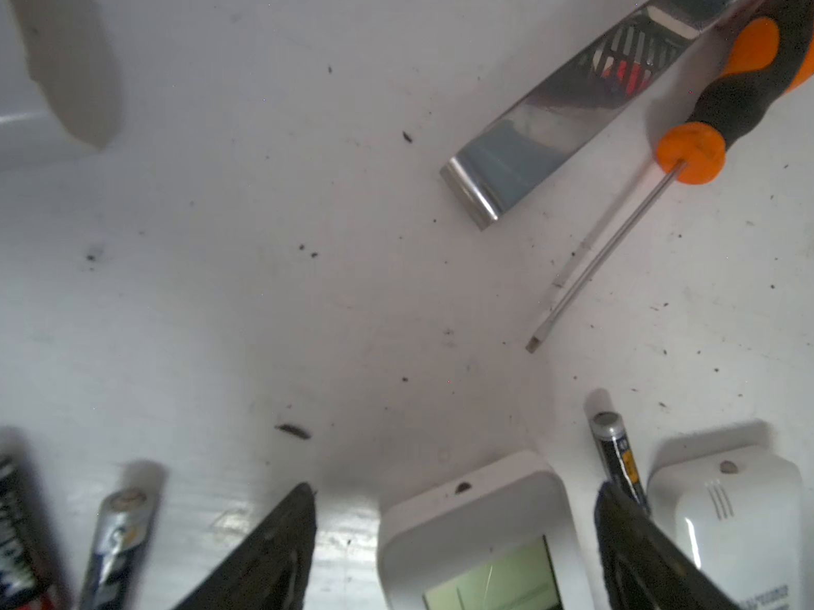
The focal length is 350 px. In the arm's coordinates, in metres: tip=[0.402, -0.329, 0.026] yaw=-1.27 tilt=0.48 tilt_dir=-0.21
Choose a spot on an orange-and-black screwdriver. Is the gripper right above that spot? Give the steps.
Orange-and-black screwdriver: at (795, 31)
Going straight down, the gripper lands at: (438, 474)
Error right in the image ≈ 0.101 m
Error up in the image ≈ 0.123 m
Image right, in the arm's axes = (cos(yaw), sin(yaw)) = (cos(-1.27), sin(-1.27)) = (0.296, -0.955)
Image up, in the arm's axes = (-sin(yaw), cos(yaw)) = (0.955, 0.296)
Move = error right × image right + error up × image up = 0.101 × (0.296, -0.955) + 0.123 × (0.955, 0.296) = (0.147, -0.060) m
Goal = tip + move = (0.402, -0.329) + (0.147, -0.060) = (0.549, -0.389) m
Distance to move = √(0.147² + (-0.060)²) = 0.159 m
Lined up (within 0.02 m)? 0.159 ≥ 0.02, so no
